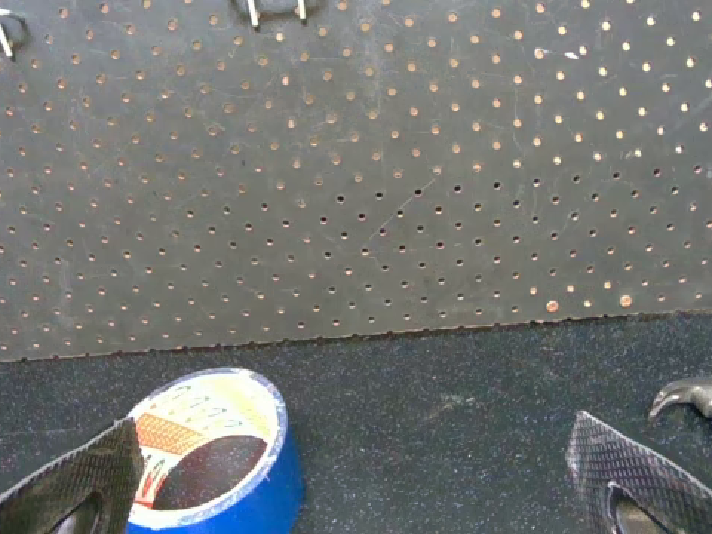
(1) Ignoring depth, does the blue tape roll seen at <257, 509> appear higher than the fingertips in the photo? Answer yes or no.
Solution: No.
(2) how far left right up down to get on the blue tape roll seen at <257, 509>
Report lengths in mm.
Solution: Left: 43 mm, then down: 113 mm.
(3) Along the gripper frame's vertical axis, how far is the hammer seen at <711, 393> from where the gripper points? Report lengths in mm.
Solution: Down: 110 mm.
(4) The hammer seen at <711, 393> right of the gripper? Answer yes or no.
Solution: Yes.
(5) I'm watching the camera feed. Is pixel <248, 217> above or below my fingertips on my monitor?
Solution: Above.
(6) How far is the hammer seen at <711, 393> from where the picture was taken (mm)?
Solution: 263 mm.
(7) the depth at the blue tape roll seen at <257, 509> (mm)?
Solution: 206 mm.
